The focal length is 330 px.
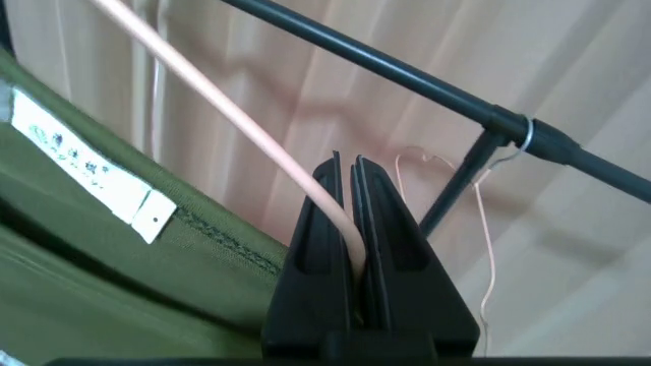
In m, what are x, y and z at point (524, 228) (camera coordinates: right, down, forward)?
(0.369, 0.082, 0.603)

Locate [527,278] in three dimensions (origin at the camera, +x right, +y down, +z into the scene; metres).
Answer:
(0.416, 0.193, 0.667)

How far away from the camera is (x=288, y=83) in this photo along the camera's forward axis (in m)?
0.549

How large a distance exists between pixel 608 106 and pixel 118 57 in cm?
79.3

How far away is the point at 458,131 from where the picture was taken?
532 mm

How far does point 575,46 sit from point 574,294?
505 mm

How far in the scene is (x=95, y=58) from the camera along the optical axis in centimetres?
56.8

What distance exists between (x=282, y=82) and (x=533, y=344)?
2.717 feet

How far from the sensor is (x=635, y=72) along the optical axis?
1.383 feet

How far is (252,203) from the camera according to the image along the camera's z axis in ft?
2.386

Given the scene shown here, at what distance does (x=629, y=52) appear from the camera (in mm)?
410

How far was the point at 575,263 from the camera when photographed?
62.0 cm

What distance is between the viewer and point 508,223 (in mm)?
605

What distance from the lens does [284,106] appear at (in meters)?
0.575

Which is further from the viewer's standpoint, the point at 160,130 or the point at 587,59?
the point at 160,130

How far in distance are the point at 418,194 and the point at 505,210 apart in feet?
0.515

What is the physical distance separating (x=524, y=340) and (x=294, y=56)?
0.821 m

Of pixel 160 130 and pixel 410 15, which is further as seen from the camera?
pixel 160 130

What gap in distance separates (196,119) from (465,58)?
474mm

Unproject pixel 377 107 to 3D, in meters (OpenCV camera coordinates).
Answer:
(0.087, -0.124, 0.533)

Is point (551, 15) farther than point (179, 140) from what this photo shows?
No
